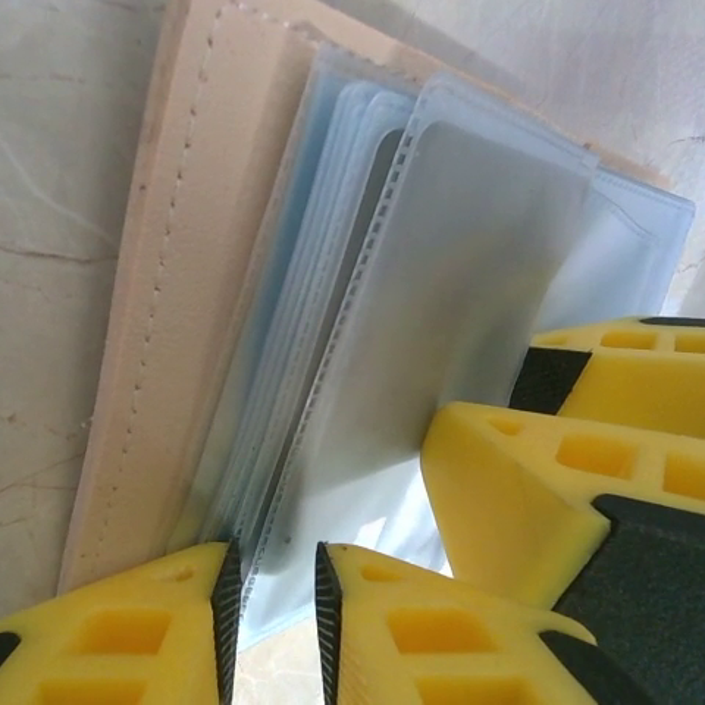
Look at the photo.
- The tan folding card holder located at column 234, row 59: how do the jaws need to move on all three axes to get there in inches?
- 0.2 in left / 2.9 in up / 0.1 in back
